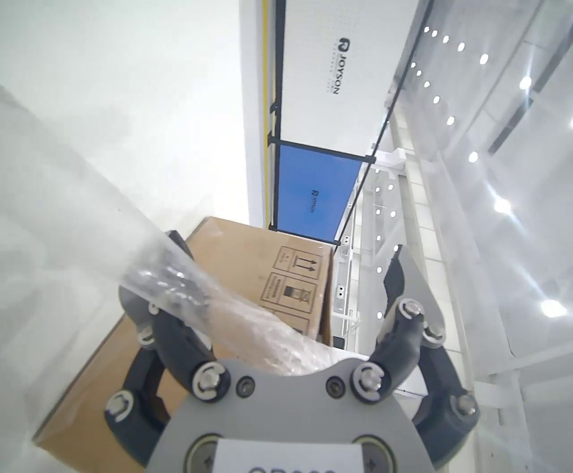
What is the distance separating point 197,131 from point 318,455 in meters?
0.26

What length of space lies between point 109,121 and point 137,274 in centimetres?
11.3

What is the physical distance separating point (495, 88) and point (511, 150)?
1577 mm

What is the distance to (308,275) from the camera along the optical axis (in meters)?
0.23

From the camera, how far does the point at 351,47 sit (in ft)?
5.17

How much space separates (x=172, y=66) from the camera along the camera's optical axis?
0.540ft

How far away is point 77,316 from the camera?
0.452 feet

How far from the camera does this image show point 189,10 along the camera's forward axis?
161 mm

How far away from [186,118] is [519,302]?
19.183ft

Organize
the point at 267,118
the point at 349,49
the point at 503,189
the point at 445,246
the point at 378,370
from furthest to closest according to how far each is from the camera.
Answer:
1. the point at 445,246
2. the point at 503,189
3. the point at 267,118
4. the point at 349,49
5. the point at 378,370

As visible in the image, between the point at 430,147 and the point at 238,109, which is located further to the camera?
the point at 430,147

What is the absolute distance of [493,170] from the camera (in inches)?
176.65

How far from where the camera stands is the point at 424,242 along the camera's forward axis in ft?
19.12

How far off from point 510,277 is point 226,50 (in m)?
5.95

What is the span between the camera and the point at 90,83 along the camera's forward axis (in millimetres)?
112

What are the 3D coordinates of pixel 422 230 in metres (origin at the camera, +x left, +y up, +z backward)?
(-3.711, 0.169, -5.924)

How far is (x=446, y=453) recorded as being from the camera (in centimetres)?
5.2

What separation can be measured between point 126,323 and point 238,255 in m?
0.12

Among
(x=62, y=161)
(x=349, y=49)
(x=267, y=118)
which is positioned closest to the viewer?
(x=62, y=161)

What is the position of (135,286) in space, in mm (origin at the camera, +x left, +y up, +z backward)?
(61, -20, -82)

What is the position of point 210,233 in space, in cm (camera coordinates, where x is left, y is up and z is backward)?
(9.5, 0.4, -25.6)

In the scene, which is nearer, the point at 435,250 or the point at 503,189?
the point at 503,189

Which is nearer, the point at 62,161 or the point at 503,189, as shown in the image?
the point at 62,161
